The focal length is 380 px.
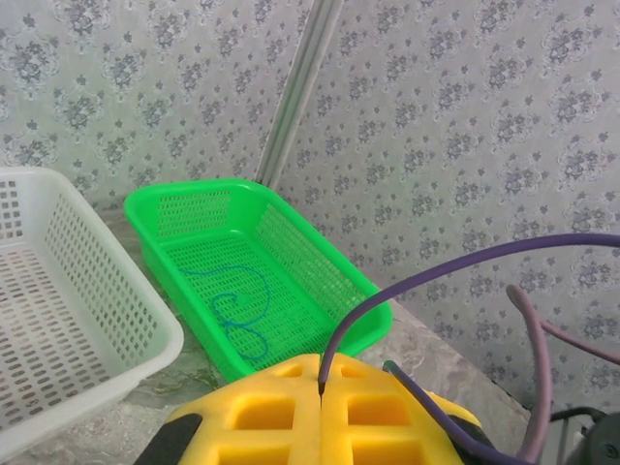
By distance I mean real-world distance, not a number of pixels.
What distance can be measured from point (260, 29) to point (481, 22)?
375 millimetres

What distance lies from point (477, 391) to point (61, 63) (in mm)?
772

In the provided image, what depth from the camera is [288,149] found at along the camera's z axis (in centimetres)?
89.7

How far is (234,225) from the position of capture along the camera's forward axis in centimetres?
70.1

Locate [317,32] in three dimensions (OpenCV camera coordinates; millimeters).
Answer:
(5, -402, 757)

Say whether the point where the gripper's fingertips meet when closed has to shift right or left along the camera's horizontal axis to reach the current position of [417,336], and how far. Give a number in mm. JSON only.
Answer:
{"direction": "right", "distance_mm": 180}

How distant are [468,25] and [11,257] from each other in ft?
2.477

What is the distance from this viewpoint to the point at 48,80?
1.585 feet

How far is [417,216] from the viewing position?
0.745 metres

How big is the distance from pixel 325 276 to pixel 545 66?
0.464 metres

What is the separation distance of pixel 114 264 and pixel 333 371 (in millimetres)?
418

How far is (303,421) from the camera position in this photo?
6.2cm

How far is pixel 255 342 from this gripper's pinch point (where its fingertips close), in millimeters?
455

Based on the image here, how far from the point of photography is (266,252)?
2.249ft

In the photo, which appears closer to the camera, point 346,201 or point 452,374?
point 452,374

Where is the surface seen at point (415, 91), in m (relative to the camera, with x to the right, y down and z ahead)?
(0.183, -0.259, 0.692)

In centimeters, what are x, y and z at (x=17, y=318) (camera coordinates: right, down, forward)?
(-33.9, 9.7, 42.9)

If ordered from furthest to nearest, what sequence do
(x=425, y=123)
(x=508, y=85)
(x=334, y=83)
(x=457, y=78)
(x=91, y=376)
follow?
(x=334, y=83) > (x=425, y=123) > (x=457, y=78) > (x=508, y=85) > (x=91, y=376)

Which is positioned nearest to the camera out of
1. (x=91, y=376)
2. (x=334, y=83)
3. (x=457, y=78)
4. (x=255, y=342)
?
(x=91, y=376)

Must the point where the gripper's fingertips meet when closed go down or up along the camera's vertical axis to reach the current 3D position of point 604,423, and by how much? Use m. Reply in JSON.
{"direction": "down", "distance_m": 0.061}

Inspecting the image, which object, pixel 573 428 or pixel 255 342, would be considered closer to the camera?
pixel 255 342

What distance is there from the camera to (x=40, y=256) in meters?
0.505

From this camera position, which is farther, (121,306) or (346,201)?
(346,201)

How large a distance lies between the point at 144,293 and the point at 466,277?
1.838 feet

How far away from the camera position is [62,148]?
1.790ft

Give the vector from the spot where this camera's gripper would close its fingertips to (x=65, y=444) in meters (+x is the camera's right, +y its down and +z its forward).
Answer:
(-0.238, 0.166, 0.264)

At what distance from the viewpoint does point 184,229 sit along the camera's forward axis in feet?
2.076
